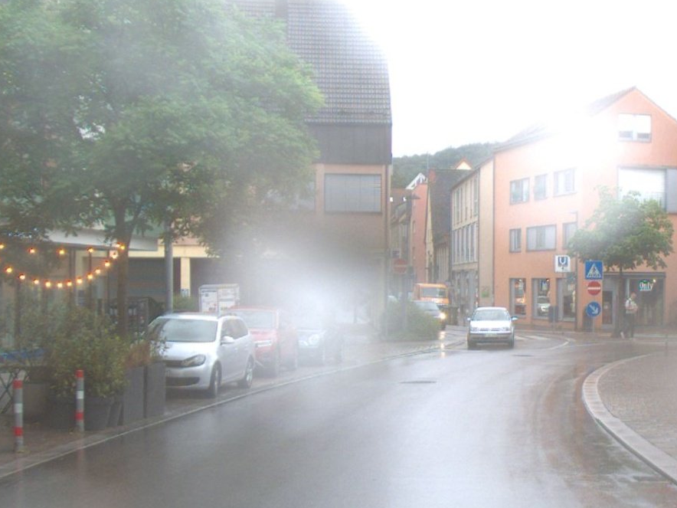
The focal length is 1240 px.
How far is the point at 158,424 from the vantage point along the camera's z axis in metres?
18.3

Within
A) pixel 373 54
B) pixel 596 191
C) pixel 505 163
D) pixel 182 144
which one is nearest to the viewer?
pixel 182 144

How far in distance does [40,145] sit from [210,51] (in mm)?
2892

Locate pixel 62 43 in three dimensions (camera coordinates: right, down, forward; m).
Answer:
(-3.88, -2.83, 18.20)

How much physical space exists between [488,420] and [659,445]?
4.06 m

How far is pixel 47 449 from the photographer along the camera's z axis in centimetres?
1477

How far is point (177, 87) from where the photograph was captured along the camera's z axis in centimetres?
1834

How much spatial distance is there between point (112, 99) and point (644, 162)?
48.3m

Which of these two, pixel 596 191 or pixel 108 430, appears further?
pixel 596 191

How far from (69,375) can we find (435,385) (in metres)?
9.73

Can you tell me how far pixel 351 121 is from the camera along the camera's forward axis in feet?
171

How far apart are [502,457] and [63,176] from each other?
27.7 feet

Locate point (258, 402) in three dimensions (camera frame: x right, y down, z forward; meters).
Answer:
(-1.39, 2.49, 21.94)

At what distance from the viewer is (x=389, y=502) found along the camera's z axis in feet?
32.8

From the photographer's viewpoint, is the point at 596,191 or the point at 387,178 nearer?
the point at 387,178

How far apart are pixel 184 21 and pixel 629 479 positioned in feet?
32.5

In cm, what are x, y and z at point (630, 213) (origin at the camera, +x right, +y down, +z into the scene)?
(1278, -172, 5341)

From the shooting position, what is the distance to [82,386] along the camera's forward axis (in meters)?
16.7

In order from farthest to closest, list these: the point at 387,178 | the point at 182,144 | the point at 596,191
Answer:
the point at 596,191 > the point at 387,178 > the point at 182,144

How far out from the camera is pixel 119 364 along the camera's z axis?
1730cm

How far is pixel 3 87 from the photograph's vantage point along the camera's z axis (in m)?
18.2

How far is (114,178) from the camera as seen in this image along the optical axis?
17.7 meters

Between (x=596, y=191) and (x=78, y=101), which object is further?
(x=596, y=191)
